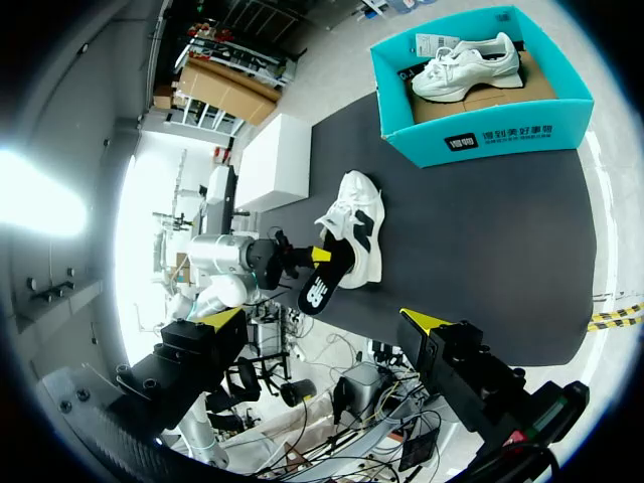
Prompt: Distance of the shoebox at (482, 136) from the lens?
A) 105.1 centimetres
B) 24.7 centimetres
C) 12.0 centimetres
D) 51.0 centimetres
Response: B

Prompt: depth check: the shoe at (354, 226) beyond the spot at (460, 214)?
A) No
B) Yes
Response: B

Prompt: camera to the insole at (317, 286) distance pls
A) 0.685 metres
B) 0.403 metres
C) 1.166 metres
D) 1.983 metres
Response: B

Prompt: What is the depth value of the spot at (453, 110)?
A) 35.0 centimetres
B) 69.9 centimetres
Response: A

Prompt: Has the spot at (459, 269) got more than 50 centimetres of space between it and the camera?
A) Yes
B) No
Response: B

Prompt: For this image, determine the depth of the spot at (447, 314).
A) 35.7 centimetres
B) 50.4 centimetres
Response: A

